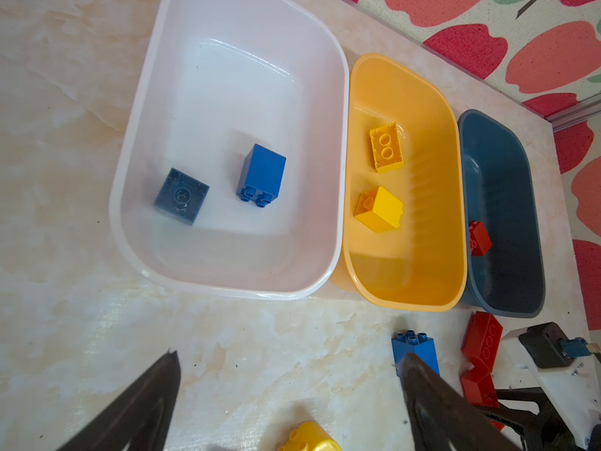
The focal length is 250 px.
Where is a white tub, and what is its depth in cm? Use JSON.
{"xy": [243, 79], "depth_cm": 26.6}
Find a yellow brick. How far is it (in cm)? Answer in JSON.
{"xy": [378, 212], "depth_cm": 27.3}
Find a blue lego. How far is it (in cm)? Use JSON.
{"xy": [263, 168], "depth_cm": 22.6}
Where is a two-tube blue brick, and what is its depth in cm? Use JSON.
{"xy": [408, 342], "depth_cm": 27.9}
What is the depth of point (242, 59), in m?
0.268
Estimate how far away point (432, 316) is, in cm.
33.0
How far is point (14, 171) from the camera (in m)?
0.180
